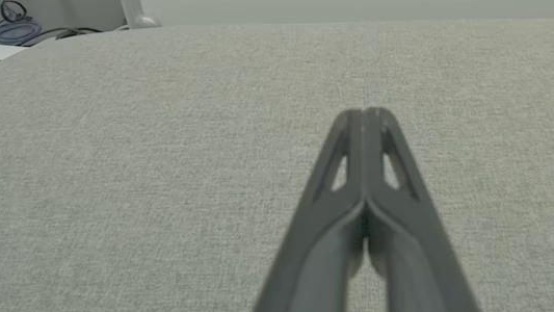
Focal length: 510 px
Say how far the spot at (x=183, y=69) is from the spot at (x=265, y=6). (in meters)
0.332
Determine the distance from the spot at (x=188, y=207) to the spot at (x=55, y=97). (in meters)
0.180
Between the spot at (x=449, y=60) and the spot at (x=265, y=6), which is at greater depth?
spot at (x=265, y=6)
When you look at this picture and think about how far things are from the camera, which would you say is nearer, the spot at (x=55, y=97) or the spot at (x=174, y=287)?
spot at (x=174, y=287)
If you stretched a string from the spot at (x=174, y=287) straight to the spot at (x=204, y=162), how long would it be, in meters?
0.084
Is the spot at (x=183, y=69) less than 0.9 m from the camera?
yes
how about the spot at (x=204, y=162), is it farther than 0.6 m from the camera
no
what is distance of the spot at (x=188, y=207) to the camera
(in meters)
0.294
